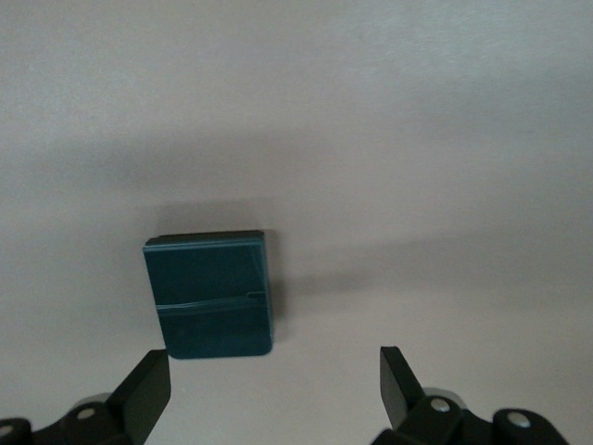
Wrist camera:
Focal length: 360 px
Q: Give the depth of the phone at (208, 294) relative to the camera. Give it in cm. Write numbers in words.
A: twenty-two centimetres
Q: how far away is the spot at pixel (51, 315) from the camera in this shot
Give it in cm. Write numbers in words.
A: twenty-four centimetres
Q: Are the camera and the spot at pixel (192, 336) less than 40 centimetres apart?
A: yes
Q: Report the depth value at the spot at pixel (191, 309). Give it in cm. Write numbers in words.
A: twenty-two centimetres
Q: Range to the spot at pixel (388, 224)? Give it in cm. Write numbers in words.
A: twenty-two centimetres
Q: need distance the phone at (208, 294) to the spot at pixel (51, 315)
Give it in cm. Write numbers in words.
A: twelve centimetres
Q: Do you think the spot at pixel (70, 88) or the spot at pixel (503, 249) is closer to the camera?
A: the spot at pixel (70, 88)
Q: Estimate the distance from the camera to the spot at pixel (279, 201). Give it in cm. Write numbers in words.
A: twenty-one centimetres
